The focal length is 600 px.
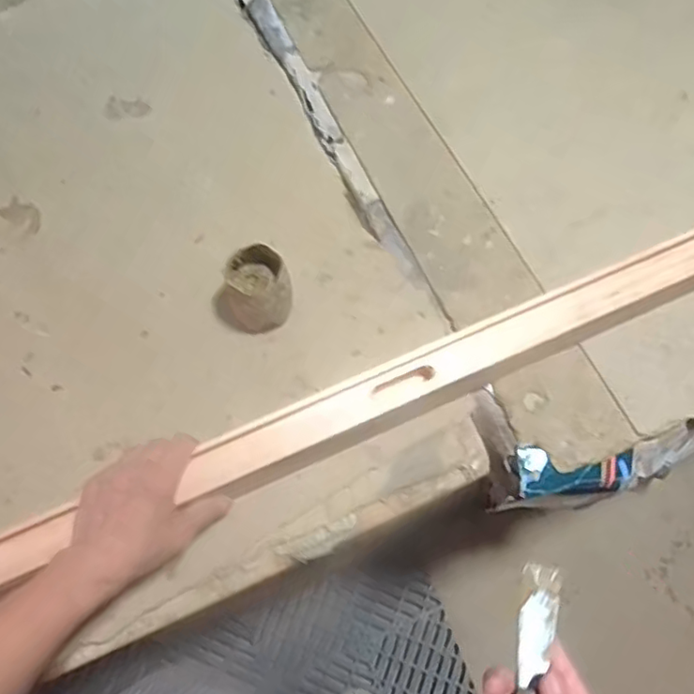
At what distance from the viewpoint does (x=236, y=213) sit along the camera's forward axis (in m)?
0.682

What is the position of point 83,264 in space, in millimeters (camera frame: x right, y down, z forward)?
(-286, -88, 649)

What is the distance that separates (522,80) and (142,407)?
0.585 meters

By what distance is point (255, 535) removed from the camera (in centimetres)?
53.5

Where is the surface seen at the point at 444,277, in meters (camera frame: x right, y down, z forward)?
(0.101, -0.072, 0.640)

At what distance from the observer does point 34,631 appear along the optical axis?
375 mm

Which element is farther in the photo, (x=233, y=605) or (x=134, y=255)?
(x=233, y=605)

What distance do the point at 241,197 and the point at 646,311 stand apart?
1.465 ft

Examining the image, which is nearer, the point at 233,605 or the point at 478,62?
the point at 478,62

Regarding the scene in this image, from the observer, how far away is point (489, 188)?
27.00 inches

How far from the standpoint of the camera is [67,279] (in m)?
0.640

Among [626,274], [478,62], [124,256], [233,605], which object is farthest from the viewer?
[233,605]

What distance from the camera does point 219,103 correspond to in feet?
2.457

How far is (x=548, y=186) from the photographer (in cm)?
69.1

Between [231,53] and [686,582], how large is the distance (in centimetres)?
129.1

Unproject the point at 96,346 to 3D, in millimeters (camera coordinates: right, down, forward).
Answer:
(-258, 0, 609)

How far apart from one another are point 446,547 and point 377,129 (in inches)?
33.19

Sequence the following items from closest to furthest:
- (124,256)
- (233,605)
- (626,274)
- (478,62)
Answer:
(626,274), (124,256), (478,62), (233,605)

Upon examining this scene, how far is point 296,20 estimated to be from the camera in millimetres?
803

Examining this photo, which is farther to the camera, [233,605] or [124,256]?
[233,605]

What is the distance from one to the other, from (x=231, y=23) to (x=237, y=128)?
7.04 inches

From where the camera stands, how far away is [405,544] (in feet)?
3.983

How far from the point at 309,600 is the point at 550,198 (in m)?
0.920
